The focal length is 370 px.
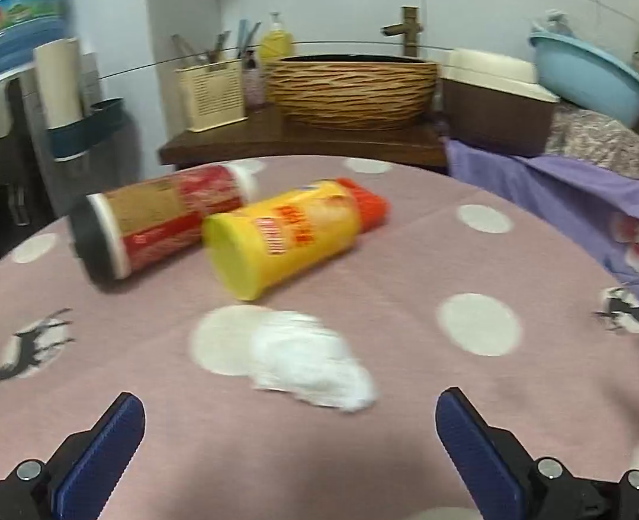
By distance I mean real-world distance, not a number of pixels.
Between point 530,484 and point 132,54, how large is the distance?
2.861 ft

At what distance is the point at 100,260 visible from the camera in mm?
254

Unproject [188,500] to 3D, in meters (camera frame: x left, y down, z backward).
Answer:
(0.068, 0.126, -0.152)

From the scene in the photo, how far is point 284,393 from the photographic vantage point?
0.214 m

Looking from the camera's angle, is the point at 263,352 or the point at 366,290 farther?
the point at 366,290

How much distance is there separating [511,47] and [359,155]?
700mm

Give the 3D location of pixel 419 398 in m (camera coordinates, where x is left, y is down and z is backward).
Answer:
(-0.064, 0.085, -0.210)

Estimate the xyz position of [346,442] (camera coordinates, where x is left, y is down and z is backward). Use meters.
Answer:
(-0.016, 0.102, -0.186)

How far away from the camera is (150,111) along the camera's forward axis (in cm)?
69.9

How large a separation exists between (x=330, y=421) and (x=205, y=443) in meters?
0.074

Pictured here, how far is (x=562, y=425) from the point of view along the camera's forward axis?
0.603ft

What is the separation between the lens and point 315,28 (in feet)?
2.950

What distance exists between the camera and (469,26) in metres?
0.825

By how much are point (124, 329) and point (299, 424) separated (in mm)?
161

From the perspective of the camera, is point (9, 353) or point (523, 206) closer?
point (9, 353)

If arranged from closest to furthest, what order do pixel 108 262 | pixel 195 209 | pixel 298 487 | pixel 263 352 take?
1. pixel 298 487
2. pixel 263 352
3. pixel 108 262
4. pixel 195 209

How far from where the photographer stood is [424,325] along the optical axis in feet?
0.862

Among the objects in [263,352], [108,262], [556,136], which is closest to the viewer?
[263,352]

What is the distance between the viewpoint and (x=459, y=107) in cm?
58.0

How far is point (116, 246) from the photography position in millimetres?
259

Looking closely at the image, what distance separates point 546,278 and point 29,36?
0.932 meters

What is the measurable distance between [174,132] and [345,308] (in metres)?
0.673
